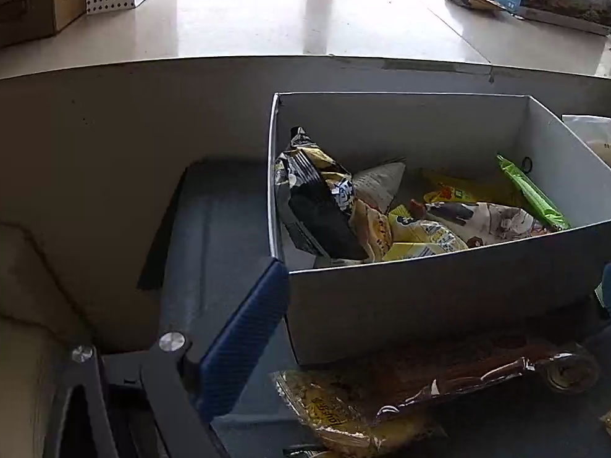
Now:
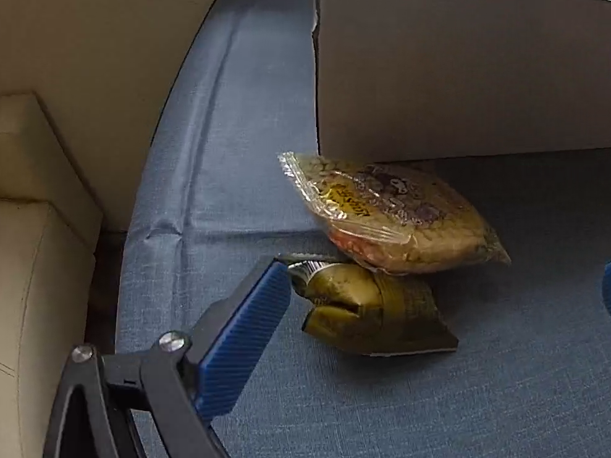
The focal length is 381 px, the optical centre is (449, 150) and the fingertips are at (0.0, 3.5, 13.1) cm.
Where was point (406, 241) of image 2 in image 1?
[368, 443]
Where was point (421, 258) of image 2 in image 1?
[378, 449]
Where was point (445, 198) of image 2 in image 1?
[395, 398]
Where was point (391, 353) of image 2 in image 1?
out of view
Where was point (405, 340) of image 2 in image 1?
out of view
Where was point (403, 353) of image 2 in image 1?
out of view
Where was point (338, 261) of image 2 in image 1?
[323, 449]
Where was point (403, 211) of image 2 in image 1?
[364, 417]
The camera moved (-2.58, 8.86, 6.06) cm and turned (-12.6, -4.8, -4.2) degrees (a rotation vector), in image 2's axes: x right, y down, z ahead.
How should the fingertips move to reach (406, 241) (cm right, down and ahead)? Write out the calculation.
Match in image 1: (368, 443)
Lens distortion: too large to triangulate
Depth ≈ 14.3 cm
Right of the camera = (x - centre x) × depth / focal length = (406 - 449) × 14.3 / 381 = -1.6 cm
Down from the camera = (y - centre y) × depth / focal length = (241 - 150) × 14.3 / 381 = 3.4 cm
Offset = (right, down, depth) - fingertips = (-1.6, 3.4, 14.3) - (0.0, 3.5, 13.1) = (-1.6, -0.1, 1.2) cm
Is that point where the fingertips would close? maybe
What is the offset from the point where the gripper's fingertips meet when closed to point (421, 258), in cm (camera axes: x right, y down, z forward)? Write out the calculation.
Match in image 1: (378, 449)
Lens distortion: too large to triangulate
Depth ≈ 14.5 cm
Right of the camera = (x - centre x) × depth / focal length = (421 - 449) × 14.5 / 381 = -1.1 cm
Down from the camera = (y - centre y) × depth / focal length = (258 - 150) × 14.5 / 381 = 4.1 cm
Offset = (right, down, depth) - fingertips = (-1.1, 4.1, 14.5) - (0.0, 3.5, 13.1) = (-1.1, 0.6, 1.4) cm
Is that point where the fingertips would close? maybe
